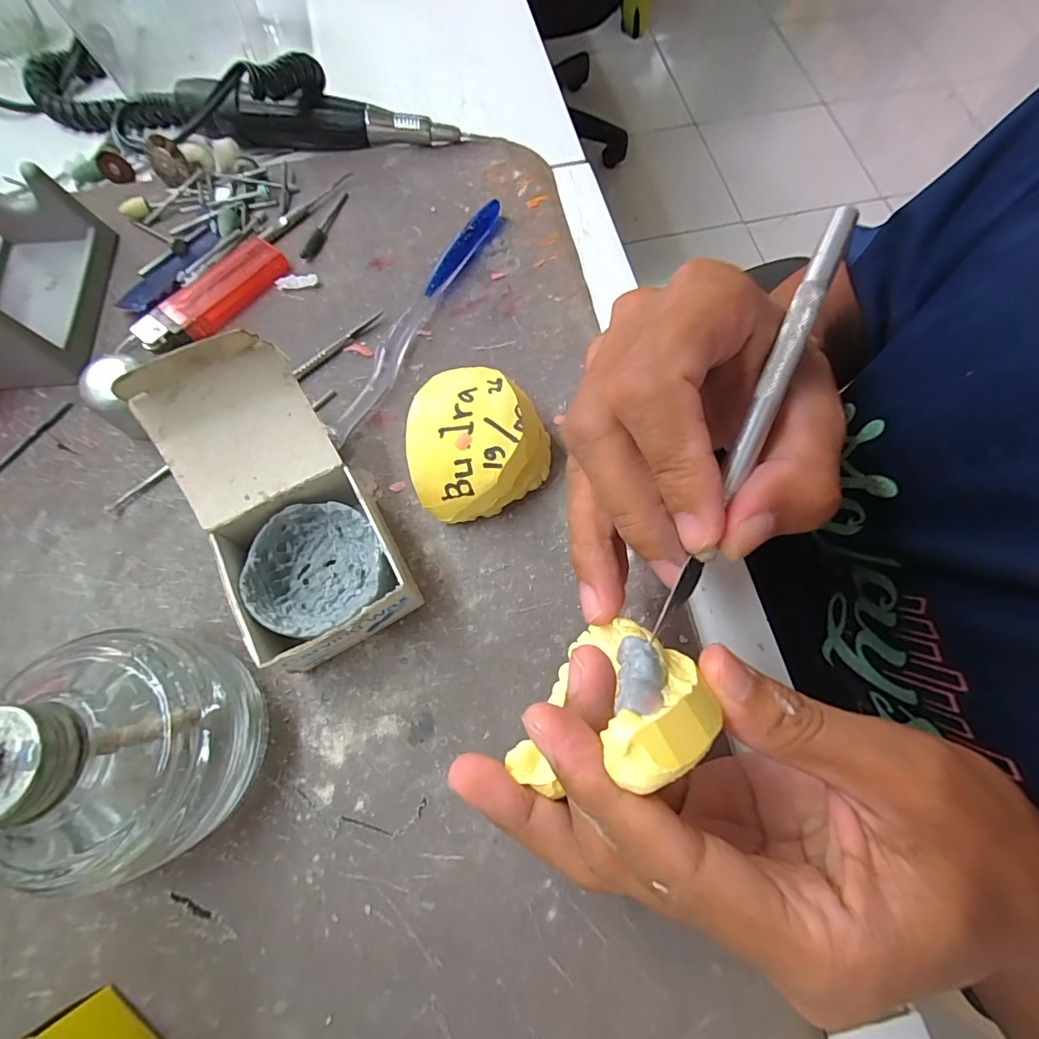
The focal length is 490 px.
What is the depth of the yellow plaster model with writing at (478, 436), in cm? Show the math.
Edge pixels: (471, 366), (471, 522)
True span across the line of sight ≈ 6.5 cm
Span in the image = 522 − 366 = 156 px
Distance from the camera = focal length × true span ÷ span in the image = 490 × 6.5 ÷ 156 = 20.4 cm
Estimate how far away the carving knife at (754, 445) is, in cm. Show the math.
Edge pixels: (839, 208), (658, 633)
True span across the line of sight ≈ 13.0 cm
Span in the image = √((839 − 658)² + (633 − 208)²) = 462 px
Distance from the camera = focal length × true span ÷ span in the image = 490 × 13.0 ÷ 462 = 13.8 cm
